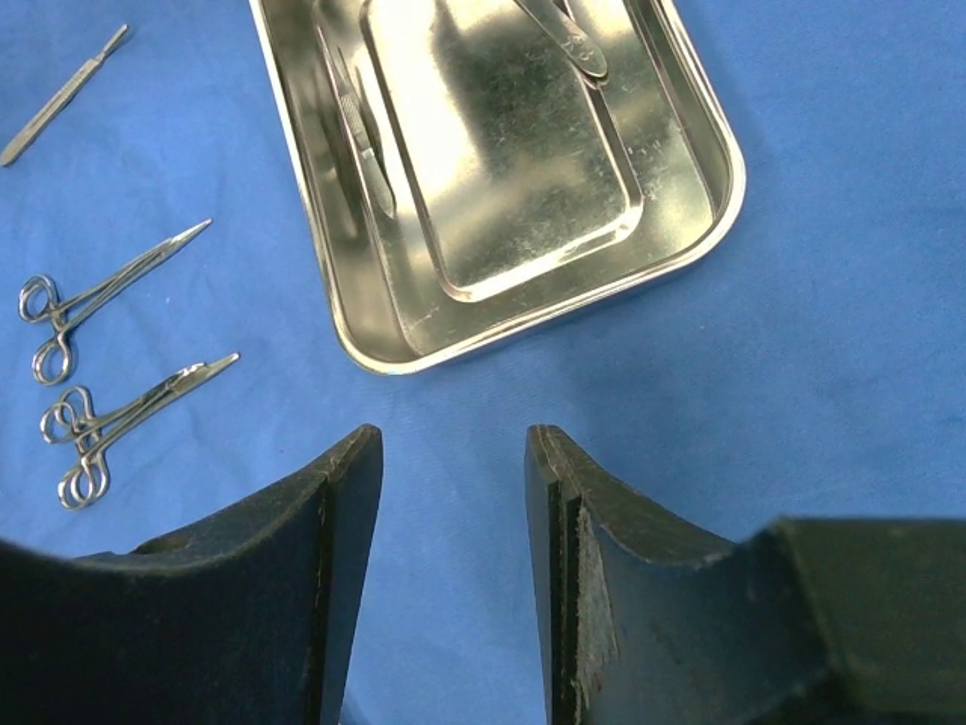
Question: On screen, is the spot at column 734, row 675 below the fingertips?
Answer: Yes.

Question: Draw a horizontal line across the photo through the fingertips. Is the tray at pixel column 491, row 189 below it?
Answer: No.

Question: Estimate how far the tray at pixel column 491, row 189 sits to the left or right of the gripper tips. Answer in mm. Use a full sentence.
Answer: Centering the tool tip on the tray at pixel column 491, row 189 calls for a sideways translation of 14 millimetres right.

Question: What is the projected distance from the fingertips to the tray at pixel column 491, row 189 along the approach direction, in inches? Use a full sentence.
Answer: Along the gripper's pointing direction, the tray at pixel column 491, row 189 lies ahead of the fingertips by 5.8 inches.

